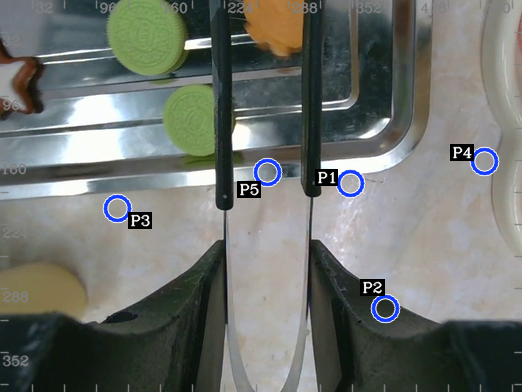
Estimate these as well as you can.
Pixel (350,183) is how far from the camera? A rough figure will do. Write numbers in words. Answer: Two hundred thirty-six millimetres.
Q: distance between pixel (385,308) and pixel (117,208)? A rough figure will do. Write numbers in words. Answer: Two hundred twenty millimetres.
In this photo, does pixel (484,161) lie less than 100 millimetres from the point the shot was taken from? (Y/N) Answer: N.
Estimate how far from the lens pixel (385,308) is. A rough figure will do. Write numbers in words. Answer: Seventy-nine millimetres.
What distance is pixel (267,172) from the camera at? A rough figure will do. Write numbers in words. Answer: Two hundred twenty-nine millimetres.
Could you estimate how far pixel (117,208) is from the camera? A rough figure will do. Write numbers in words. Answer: Two hundred fifty-six millimetres.
